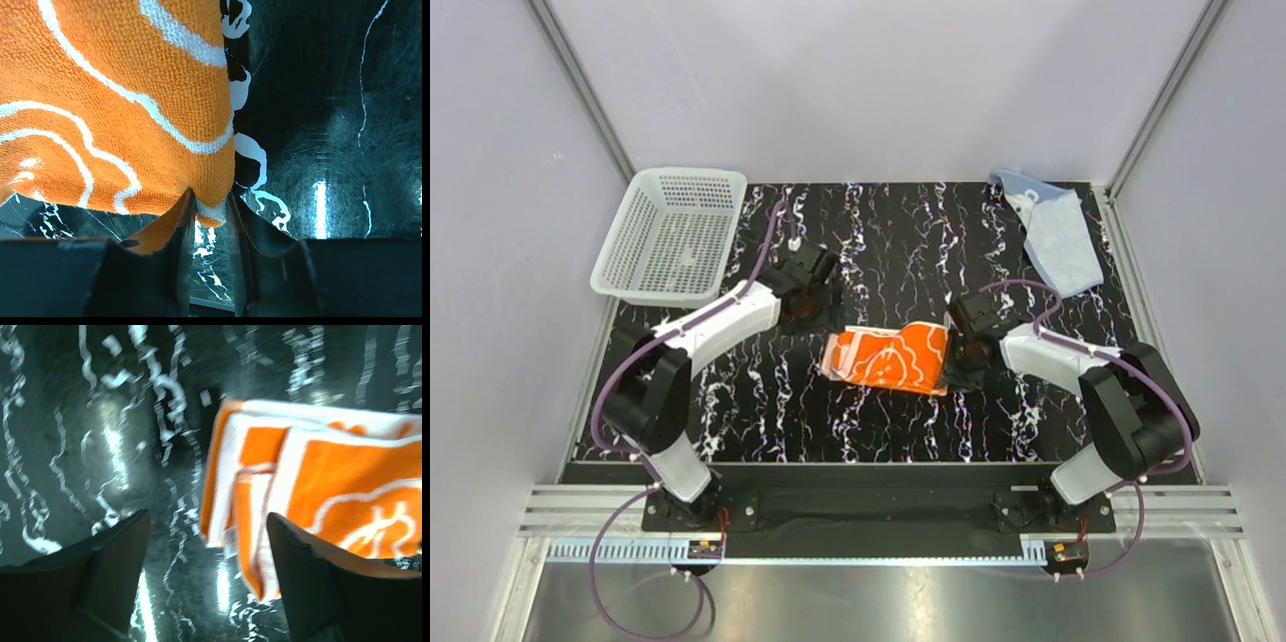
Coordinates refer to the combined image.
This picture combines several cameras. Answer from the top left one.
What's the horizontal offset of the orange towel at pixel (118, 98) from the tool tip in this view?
Left by 1.6 inches.

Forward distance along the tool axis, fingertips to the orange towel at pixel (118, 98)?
0.5 inches.

